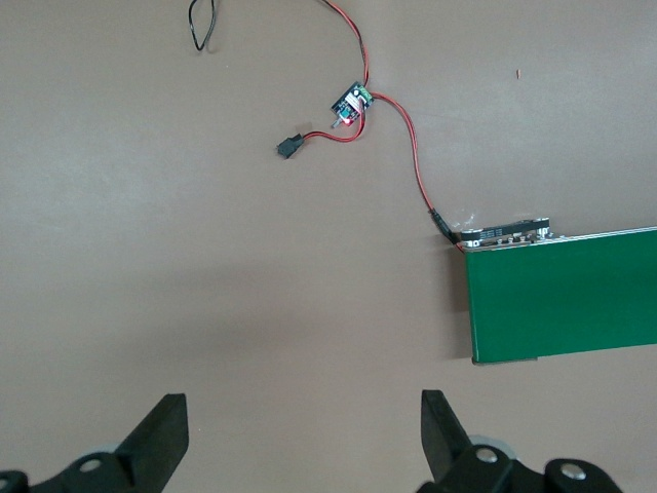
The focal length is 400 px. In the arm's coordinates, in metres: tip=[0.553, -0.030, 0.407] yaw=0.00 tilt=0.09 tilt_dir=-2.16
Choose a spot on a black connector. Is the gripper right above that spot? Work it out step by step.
Black connector: pixel (291, 144)
Spot straight below the gripper: (338, 247)
Gap right in the picture ≈ -0.062 m
Gap up in the picture ≈ 0.146 m
Picture right, in the arm's axes = (cos(yaw), sin(yaw)) = (cos(0.00), sin(0.00)) = (1.000, 0.000)
Picture up, in the arm's axes = (-sin(yaw), cos(yaw)) = (0.000, 1.000)
Move = gap right · picture right + gap up · picture up = -0.062 · (1.000, 0.000) + 0.146 · (0.000, 1.000) = (-0.062, 0.146) m
New position = tip + move = (0.553, -0.030) + (-0.062, 0.146) = (0.491, 0.116) m
Distance to move = √((-0.062)² + 0.146²) = 0.159 m
Lined up (within 0.02 m)? 0.159 ≥ 0.02, so no
